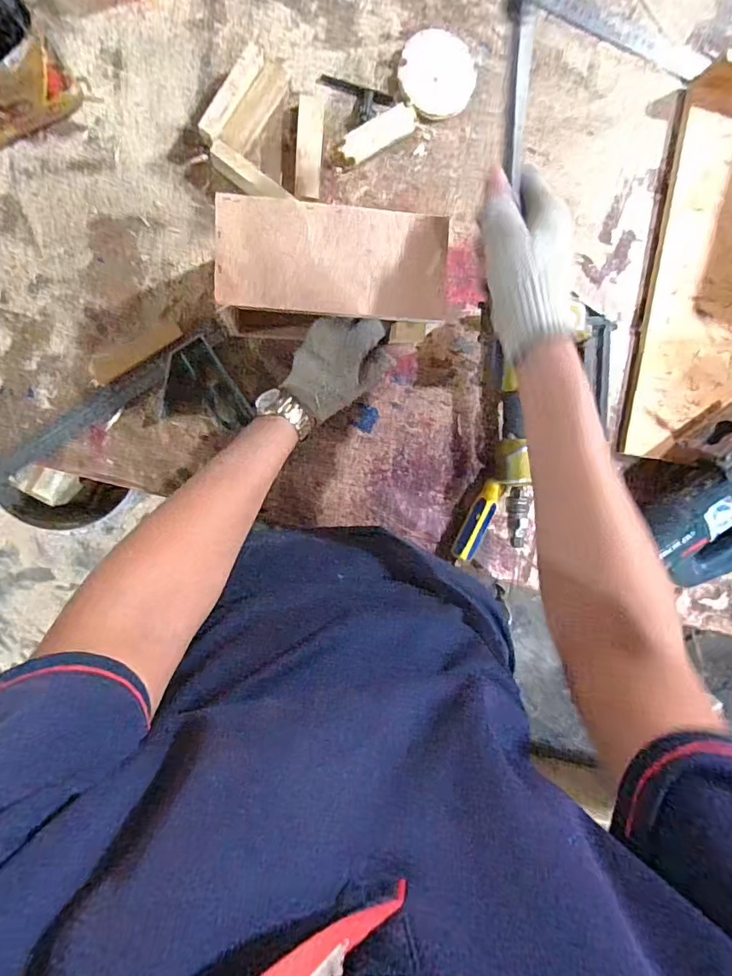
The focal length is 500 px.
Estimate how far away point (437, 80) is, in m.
0.51
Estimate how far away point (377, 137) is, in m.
0.51
